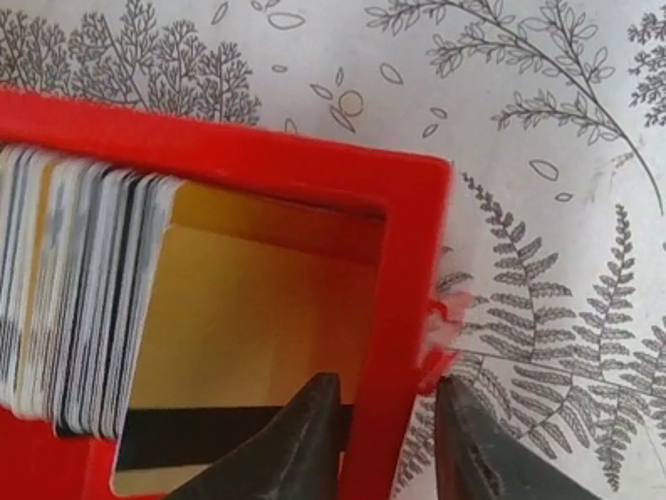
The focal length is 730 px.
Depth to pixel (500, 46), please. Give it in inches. Approximately 8.0 in.
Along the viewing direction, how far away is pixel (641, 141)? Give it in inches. Roughly 7.5 in from the viewpoint.
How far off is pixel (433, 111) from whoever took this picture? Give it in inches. Pixel (433, 111) sits about 8.2 in away.
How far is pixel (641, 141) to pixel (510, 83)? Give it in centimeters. Close to 3.9 cm.
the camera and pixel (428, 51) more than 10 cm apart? yep
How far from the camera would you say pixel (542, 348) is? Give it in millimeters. Somewhere near 198 mm.
